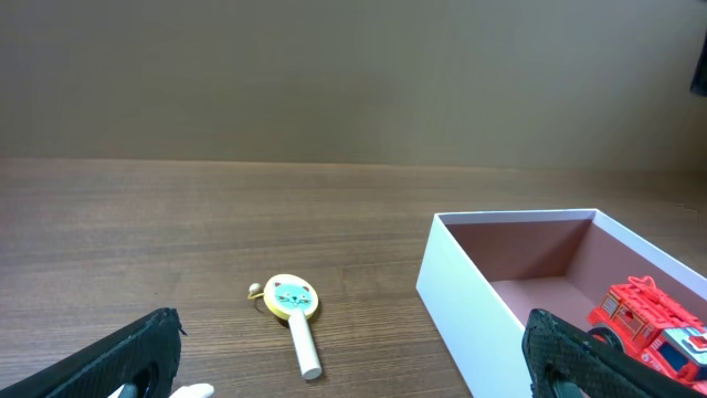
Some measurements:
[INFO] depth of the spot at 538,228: 36.1 cm
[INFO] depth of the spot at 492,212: 33.9 cm
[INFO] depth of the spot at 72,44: 46.6 cm
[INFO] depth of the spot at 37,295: 30.5 cm
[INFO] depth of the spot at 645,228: 54.3 cm
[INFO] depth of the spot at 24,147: 51.6 cm
